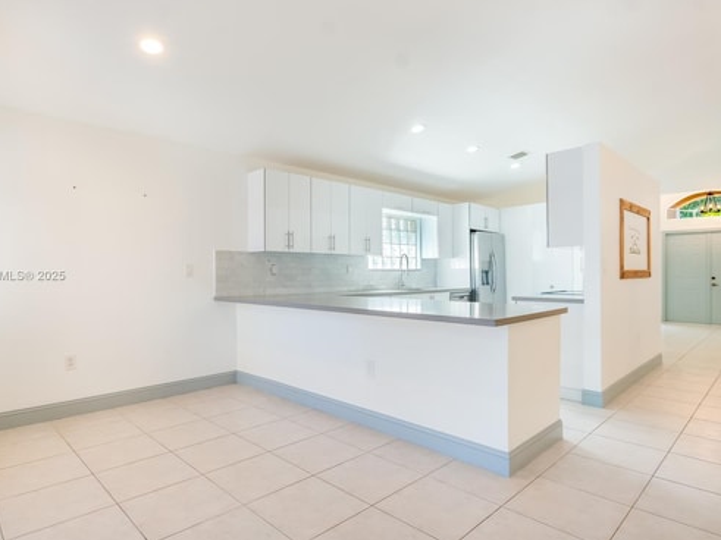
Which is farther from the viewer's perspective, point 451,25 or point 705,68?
point 705,68

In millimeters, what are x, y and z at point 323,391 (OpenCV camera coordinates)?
(-297, 969, 3400)

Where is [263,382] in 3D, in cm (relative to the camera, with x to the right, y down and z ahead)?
(-92, 106, 399)

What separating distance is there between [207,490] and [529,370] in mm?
1871

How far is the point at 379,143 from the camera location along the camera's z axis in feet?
15.2

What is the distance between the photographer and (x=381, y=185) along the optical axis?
19.7ft

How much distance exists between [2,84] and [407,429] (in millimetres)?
3492

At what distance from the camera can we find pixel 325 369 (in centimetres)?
339

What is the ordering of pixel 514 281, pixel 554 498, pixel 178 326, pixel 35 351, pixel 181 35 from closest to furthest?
pixel 554 498
pixel 181 35
pixel 35 351
pixel 178 326
pixel 514 281

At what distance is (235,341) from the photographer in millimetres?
4331

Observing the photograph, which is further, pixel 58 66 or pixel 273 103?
pixel 273 103

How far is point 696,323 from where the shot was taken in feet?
28.5

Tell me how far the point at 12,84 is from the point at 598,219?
4.37 meters

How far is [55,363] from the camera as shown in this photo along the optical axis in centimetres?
320

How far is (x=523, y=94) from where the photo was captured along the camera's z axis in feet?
13.0

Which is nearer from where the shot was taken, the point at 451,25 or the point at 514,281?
the point at 451,25

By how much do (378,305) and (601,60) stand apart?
2706mm

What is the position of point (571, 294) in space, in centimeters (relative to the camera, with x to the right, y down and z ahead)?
(204, 24, 423)

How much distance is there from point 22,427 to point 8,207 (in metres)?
1.60

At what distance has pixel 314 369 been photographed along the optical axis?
348 centimetres

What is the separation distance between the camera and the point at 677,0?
2942 mm

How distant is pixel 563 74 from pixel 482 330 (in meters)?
2.55

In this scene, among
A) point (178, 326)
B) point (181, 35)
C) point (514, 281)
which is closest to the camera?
point (181, 35)
